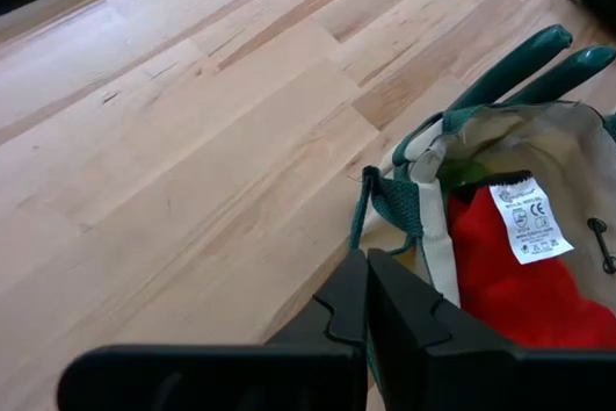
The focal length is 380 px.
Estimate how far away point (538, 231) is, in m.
0.164
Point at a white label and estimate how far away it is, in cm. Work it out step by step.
Position in the image: (537, 239)
Edges: (517, 183), (545, 258)
Apparent size = sqrt((545 - 517)**2 + (258 - 183)**2) = 80 px
Real size ~ 3.5 cm
Depth = focal length * real size / apparent size = 380 * 3.5 / 80 = 16.6 cm
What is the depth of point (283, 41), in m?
0.356
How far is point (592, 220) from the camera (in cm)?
21.1
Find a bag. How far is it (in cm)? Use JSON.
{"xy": [542, 135], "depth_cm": 21.5}
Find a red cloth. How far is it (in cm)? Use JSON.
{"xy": [521, 297], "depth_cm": 17.5}
